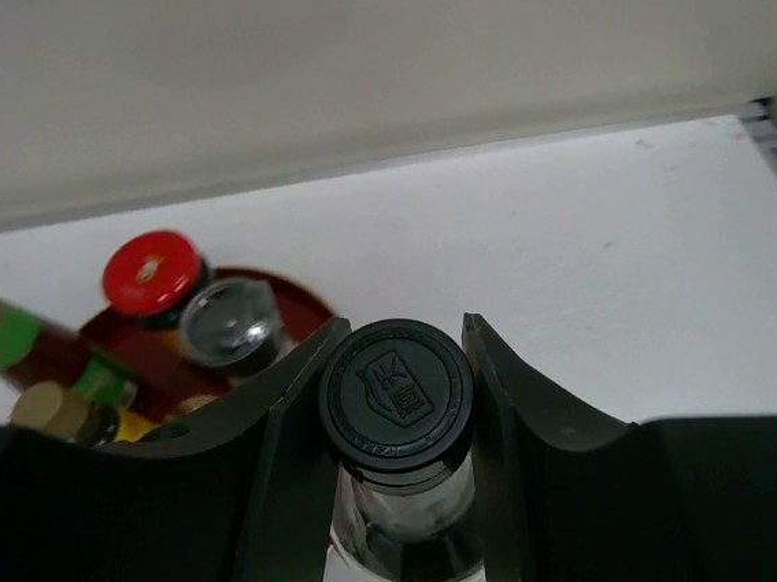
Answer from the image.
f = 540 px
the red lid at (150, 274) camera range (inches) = 14
